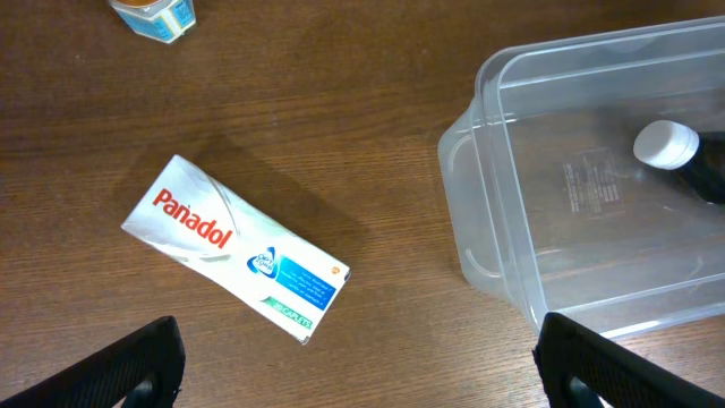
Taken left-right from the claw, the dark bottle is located 205 mm to the right.
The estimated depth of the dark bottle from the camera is 240 mm.
